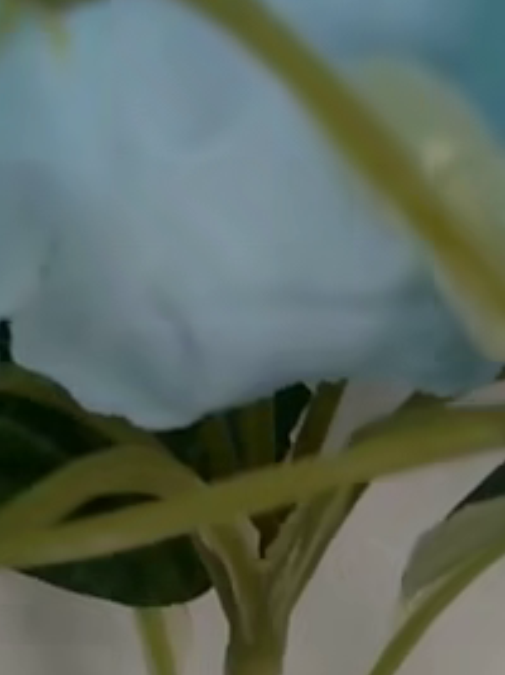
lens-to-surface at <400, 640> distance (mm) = 95
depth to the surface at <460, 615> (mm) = 95
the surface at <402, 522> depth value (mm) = 96
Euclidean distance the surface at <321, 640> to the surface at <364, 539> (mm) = 11
